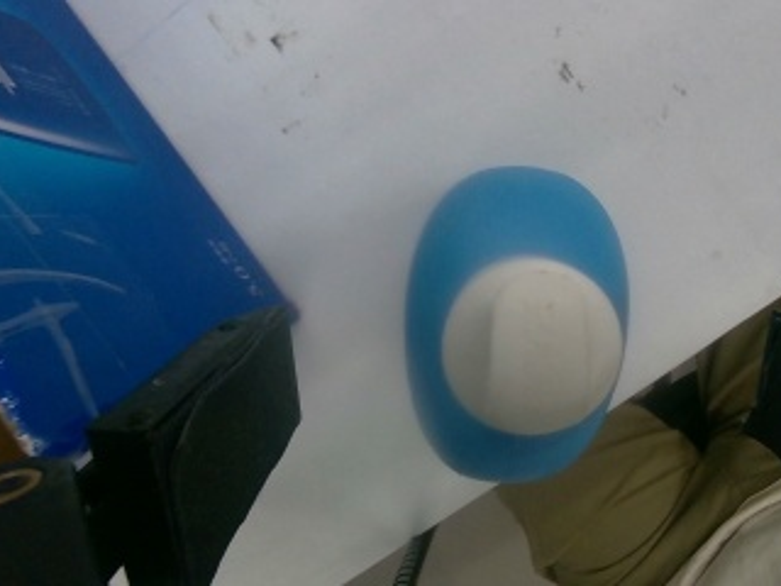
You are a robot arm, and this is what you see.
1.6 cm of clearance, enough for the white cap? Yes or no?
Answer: no
